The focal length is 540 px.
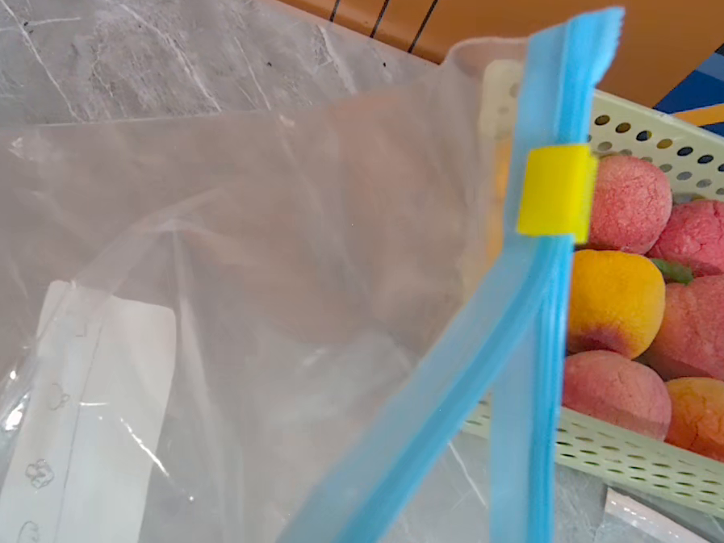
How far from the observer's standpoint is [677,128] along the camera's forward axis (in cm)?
40.1

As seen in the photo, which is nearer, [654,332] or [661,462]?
[661,462]

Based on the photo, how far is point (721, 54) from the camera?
48.6cm

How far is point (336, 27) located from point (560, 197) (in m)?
0.411

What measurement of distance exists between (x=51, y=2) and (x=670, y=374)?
48.4cm

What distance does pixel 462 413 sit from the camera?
3.35 inches

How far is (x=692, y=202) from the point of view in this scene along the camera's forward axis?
1.404ft

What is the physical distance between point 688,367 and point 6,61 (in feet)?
1.571

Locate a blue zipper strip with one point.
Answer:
[526, 396]

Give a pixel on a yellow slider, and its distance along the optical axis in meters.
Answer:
[555, 187], 0.097 meters

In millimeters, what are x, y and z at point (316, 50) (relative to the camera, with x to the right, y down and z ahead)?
(-40, -160, 444)

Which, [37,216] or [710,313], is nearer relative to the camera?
[37,216]

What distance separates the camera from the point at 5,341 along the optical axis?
26.7 centimetres

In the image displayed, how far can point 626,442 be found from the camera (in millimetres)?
297

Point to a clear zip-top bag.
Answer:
(81, 356)

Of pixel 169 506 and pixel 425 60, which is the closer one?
pixel 169 506

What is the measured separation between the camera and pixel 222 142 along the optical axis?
375 millimetres

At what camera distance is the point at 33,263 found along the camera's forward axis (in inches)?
11.46

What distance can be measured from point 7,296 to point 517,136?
287 mm

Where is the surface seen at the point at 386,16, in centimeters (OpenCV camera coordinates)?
(1.4, -19.7, 48.9)
